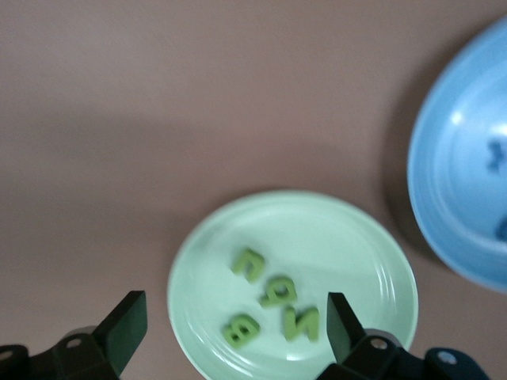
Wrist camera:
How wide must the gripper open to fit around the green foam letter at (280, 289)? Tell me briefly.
roughly 2.5cm
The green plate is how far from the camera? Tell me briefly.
That's 24.9cm.
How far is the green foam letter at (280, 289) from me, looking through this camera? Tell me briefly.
Close to 26.2cm.
